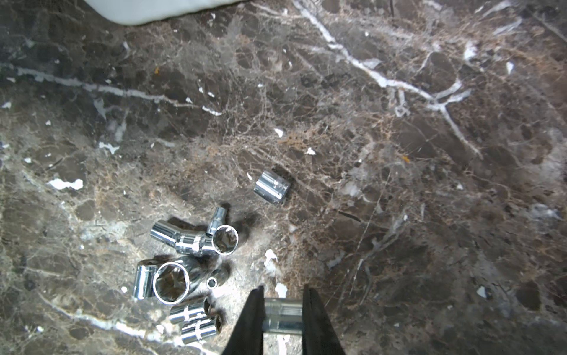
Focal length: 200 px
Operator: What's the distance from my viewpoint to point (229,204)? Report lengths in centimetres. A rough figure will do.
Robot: 15 centimetres
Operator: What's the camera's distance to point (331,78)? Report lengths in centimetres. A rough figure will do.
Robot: 16 centimetres
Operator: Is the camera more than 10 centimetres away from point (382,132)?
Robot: Yep
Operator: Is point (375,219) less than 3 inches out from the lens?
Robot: Nope
